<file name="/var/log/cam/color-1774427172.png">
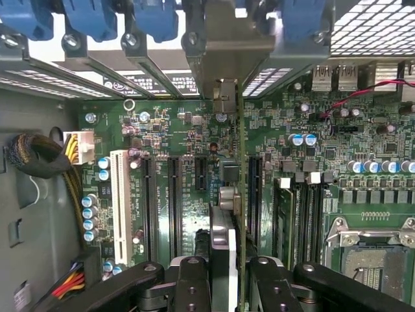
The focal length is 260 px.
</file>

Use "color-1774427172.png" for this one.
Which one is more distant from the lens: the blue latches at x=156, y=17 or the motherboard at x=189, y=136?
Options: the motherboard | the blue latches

the motherboard

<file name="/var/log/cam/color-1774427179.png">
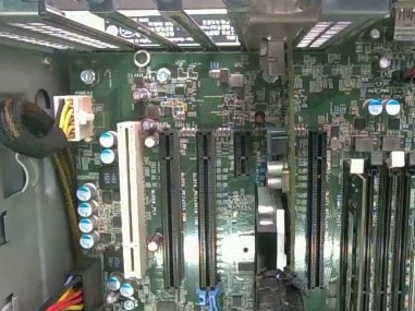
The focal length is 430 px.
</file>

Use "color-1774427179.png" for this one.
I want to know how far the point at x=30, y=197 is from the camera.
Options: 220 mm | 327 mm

220 mm

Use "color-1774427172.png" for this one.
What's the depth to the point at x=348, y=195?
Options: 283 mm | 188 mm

188 mm

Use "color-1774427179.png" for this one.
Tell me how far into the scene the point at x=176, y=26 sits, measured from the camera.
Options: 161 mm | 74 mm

161 mm

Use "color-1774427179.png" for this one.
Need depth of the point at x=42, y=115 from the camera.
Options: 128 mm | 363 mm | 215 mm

215 mm

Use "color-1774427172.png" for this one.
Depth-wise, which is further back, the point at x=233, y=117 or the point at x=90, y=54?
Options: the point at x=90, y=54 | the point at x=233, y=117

the point at x=233, y=117

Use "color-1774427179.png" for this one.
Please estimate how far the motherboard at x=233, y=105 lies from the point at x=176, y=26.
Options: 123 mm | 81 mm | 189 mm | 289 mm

81 mm

